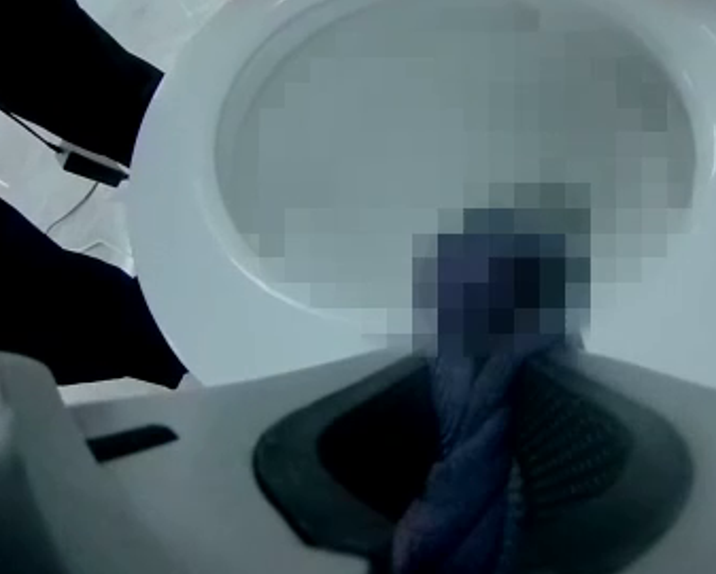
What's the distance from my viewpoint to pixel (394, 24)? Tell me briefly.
The picture puts pixel (394, 24) at a depth of 19.2 cm.

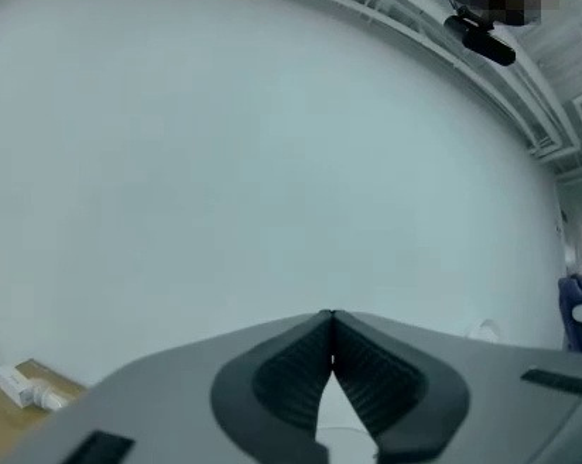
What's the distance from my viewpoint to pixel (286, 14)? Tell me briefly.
The picture puts pixel (286, 14) at a depth of 74.7 cm.

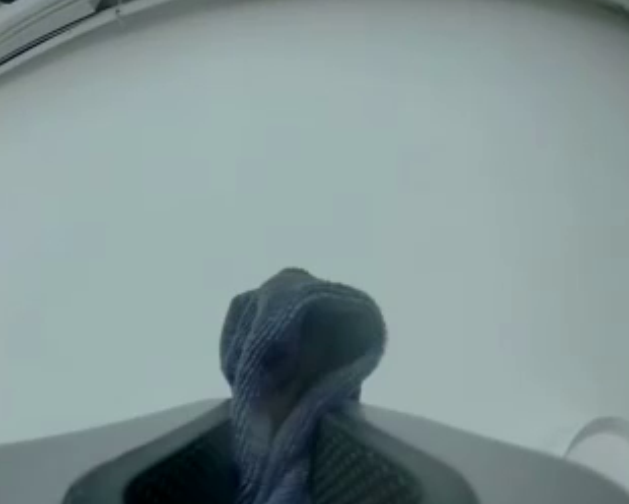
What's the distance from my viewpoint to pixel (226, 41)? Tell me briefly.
The picture puts pixel (226, 41) at a depth of 91.9 cm.

